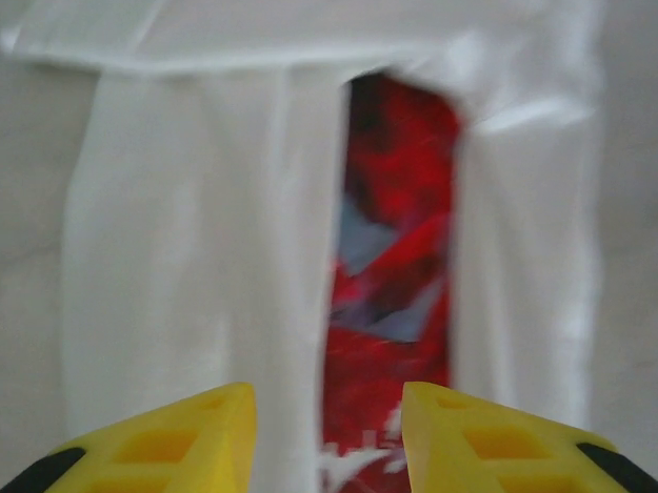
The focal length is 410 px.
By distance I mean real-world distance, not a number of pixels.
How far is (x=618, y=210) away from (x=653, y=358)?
0.268 feet

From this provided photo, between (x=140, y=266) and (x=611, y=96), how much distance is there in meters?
0.255

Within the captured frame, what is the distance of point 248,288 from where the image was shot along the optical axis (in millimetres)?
171

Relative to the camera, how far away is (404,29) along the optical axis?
19.4 centimetres

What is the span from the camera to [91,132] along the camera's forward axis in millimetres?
160

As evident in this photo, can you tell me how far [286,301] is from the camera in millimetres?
174

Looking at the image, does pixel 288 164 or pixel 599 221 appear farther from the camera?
pixel 599 221

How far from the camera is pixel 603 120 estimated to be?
0.224m

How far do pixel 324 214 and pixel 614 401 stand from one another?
0.179 metres

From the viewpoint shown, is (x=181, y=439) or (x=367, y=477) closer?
(x=181, y=439)

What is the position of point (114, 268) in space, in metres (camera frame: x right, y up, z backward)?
(-0.083, -0.009, -0.158)

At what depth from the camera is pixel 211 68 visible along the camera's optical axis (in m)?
0.173

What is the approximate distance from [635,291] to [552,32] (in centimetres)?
14.6

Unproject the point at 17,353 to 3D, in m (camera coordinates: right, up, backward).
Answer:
(-0.114, -0.039, -0.148)

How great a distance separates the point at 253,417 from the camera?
91mm

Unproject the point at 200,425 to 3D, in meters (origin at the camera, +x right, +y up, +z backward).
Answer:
(-0.022, -0.031, -0.070)

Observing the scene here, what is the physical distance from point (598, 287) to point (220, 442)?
0.218 metres

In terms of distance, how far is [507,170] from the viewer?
20.6 cm

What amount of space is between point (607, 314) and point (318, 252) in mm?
158

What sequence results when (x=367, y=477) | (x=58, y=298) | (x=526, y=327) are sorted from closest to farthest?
1. (x=58, y=298)
2. (x=367, y=477)
3. (x=526, y=327)

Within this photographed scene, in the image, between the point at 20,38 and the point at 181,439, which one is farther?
the point at 20,38

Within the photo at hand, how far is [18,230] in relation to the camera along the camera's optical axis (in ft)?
0.496

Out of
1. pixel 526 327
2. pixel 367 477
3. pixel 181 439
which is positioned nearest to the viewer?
pixel 181 439
